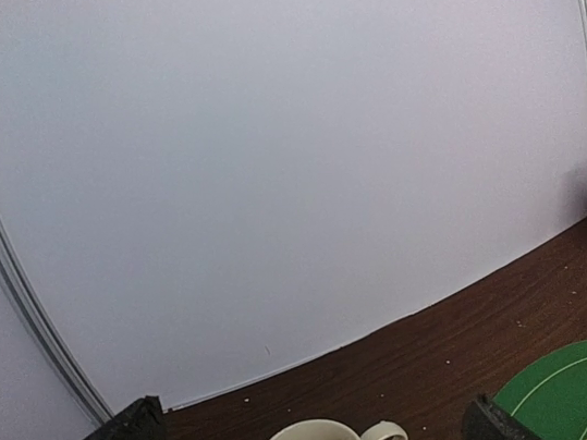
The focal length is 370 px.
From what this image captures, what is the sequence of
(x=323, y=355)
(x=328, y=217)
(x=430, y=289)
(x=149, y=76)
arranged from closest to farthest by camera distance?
1. (x=149, y=76)
2. (x=328, y=217)
3. (x=323, y=355)
4. (x=430, y=289)

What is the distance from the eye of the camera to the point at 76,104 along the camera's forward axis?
401 mm

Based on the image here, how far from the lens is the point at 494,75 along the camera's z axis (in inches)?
21.56

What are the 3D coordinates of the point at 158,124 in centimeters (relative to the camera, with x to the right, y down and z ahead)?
(-17.3, -12.2, 43.8)

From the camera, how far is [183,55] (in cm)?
42.3

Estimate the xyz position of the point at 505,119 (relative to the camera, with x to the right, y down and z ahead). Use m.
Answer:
(0.385, -0.189, 0.576)

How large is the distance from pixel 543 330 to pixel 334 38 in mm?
535

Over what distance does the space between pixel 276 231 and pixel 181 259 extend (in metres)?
0.139

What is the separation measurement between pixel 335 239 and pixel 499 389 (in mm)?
320

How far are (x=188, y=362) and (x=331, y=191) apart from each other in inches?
13.49

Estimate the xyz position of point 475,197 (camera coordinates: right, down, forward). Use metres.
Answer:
(0.323, -0.042, 0.597)

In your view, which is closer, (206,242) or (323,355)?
(206,242)

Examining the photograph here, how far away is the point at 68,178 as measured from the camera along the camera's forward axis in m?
0.421

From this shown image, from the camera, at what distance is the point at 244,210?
496 mm

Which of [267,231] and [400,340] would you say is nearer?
[267,231]

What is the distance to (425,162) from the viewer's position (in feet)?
1.809

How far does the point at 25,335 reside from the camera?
0.415m

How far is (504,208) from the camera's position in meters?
0.625

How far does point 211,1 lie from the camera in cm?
41.1

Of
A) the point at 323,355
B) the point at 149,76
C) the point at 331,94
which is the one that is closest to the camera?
the point at 149,76

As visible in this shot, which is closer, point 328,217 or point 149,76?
point 149,76

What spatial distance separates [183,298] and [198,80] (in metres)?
0.301

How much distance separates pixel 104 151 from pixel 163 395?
0.393 meters
